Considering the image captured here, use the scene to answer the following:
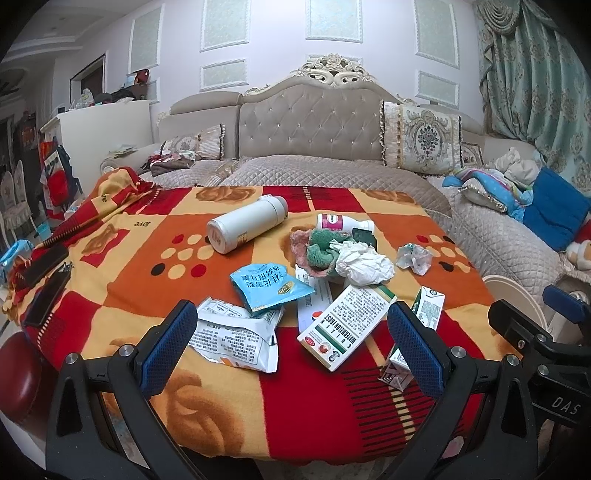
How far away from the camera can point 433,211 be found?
3.686 feet

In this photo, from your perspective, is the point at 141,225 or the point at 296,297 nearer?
the point at 296,297

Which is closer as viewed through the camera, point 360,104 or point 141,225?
point 141,225

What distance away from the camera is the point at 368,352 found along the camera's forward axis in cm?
22.7

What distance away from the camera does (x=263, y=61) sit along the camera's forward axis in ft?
4.86

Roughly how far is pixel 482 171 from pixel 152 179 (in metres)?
2.04

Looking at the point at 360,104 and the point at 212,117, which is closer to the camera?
the point at 360,104

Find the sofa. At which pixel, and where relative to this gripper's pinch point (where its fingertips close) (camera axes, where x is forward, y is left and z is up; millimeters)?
[310, 126], offset (1380, -134, 877)

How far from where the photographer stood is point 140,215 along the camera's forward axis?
1.772ft

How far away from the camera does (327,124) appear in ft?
4.89

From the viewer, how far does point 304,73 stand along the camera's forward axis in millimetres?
1472

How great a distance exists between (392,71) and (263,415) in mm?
2219

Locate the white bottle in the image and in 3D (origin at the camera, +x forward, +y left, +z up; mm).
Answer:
[246,223], at (391, 81, 30)

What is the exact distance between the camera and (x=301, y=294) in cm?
25.3

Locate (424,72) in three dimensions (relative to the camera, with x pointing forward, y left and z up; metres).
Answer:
(1.344, -1.175, 1.504)

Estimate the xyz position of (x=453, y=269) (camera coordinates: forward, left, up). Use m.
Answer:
(0.341, -0.297, -0.052)

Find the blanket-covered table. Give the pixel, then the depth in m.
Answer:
(222,414), 0.163 m

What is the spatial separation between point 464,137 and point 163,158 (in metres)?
2.45

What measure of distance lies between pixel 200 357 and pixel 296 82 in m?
1.88

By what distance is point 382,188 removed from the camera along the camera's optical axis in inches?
44.95
